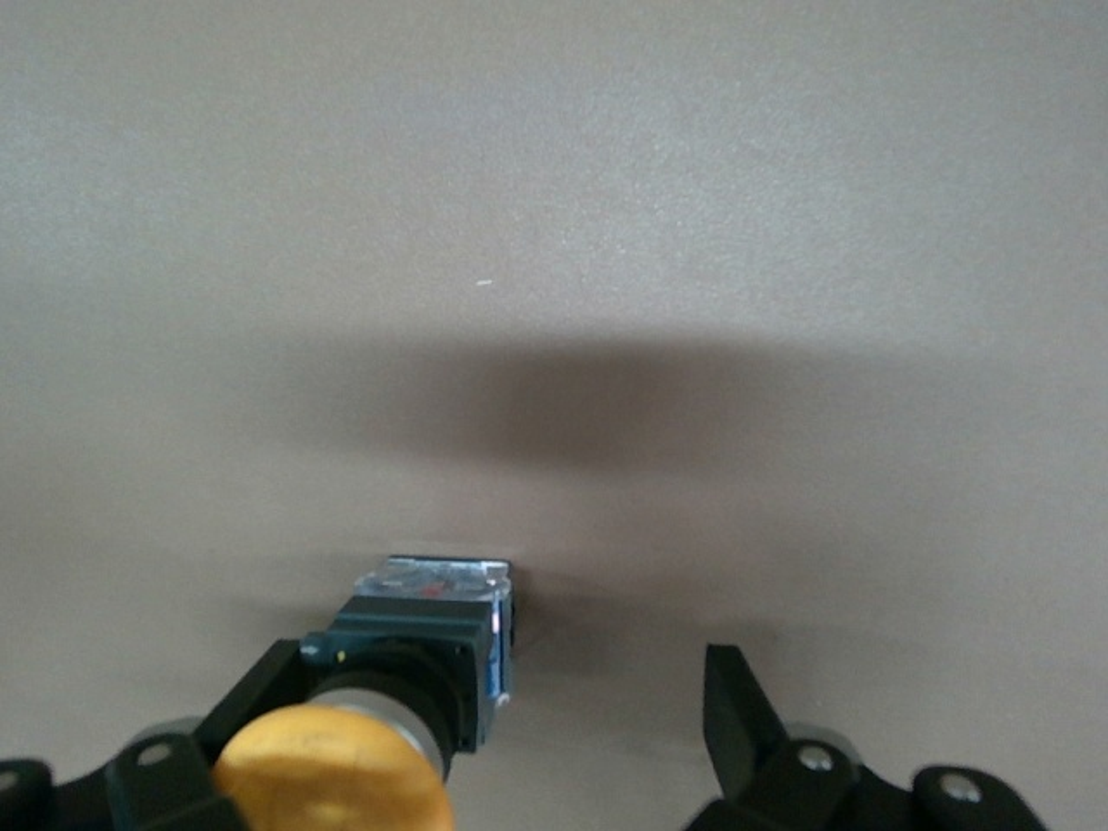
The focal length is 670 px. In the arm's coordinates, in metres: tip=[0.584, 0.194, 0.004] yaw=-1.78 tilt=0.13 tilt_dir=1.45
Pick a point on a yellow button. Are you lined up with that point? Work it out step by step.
Yellow button: at (331, 773)
Where the gripper would land: (514, 662)
Error right in the picture ≈ -0.015 m
Error up in the picture ≈ 0.014 m (as if seen from straight overhead; perspective puts the point's pixel below the landing spot)
Picture right, in the arm's axes = (cos(yaw), sin(yaw)) = (cos(-1.78), sin(-1.78)) = (-0.208, -0.978)
Picture up, in the arm's axes = (-sin(yaw), cos(yaw)) = (0.978, -0.208)
Move = error right × picture right + error up × picture up = -0.015 × (-0.208, -0.978) + 0.014 × (0.978, -0.208) = (0.017, 0.012) m
Target = tip + move = (0.584, 0.194) + (0.017, 0.012) = (0.601, 0.206) m
Distance to move = √(0.017² + 0.012²) = 0.021 m
Lined up (within 0.02 m)? 0.021 ≥ 0.02, so no
